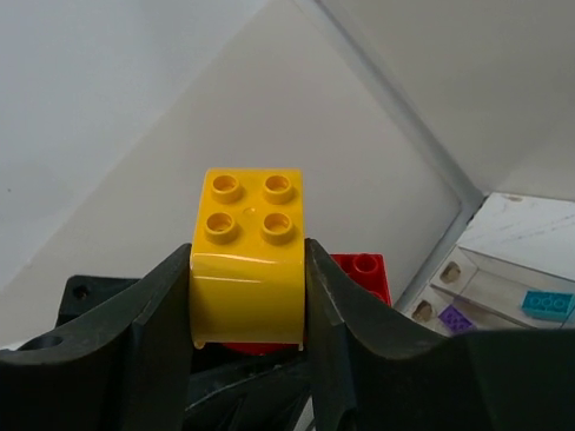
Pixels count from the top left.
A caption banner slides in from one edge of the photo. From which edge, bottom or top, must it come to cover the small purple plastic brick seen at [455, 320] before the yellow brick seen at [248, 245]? Bottom.
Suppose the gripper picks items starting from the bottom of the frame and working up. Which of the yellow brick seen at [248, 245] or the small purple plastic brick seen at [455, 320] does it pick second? The yellow brick.
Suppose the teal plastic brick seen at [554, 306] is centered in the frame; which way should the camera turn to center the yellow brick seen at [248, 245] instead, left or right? Left.
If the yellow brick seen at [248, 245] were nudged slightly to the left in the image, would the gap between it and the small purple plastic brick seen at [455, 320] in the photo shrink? No.
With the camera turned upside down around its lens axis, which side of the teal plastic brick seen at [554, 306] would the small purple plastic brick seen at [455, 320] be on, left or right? Right.
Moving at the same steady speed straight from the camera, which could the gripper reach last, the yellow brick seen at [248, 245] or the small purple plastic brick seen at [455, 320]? The small purple plastic brick.
